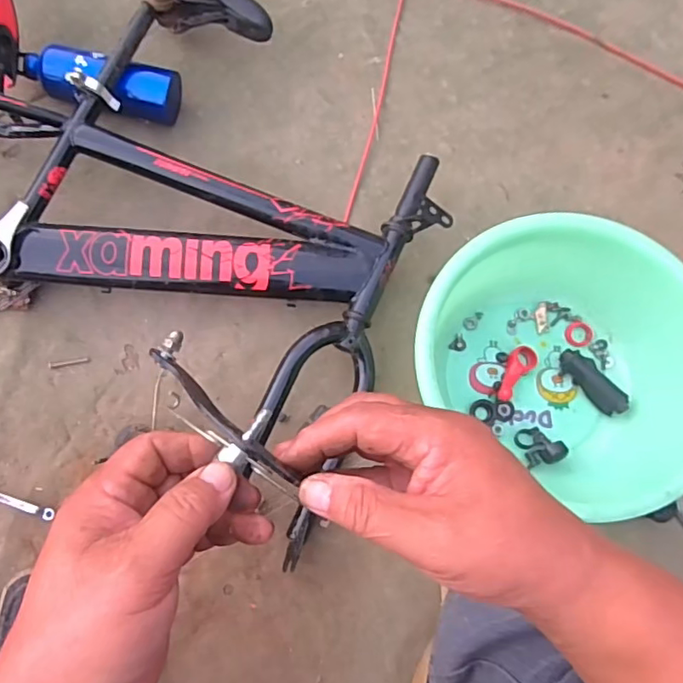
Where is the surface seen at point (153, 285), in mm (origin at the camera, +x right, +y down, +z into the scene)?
(-242, -71, 683)

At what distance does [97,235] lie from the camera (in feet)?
2.209

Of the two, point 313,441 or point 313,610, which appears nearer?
point 313,441

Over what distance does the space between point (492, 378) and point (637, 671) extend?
56.8cm

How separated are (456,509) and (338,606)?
52.0 cm

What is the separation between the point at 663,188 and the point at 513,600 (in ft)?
2.795

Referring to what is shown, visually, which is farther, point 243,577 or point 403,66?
point 403,66

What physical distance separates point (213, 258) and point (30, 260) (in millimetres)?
237

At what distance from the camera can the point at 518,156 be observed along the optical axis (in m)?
0.889

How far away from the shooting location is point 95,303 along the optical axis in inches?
28.08

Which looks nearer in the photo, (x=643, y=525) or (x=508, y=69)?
(x=643, y=525)

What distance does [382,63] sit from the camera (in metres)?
0.884

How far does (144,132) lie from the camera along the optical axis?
786 millimetres

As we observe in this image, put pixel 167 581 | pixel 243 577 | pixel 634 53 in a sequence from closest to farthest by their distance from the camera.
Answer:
pixel 167 581, pixel 243 577, pixel 634 53

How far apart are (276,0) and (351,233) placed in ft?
1.383

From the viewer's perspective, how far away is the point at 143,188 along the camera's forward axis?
2.535 ft

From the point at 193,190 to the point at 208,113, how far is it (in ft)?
0.562

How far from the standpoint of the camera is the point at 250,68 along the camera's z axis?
84.5 centimetres

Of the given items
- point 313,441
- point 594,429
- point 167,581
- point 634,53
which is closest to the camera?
point 167,581

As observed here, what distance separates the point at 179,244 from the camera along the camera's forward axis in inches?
27.17

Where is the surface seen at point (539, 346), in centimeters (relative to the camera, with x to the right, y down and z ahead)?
(26.4, 1.1, 81.3)

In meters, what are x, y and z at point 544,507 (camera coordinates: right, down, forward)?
(0.082, 0.070, 0.241)

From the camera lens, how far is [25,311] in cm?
69.7
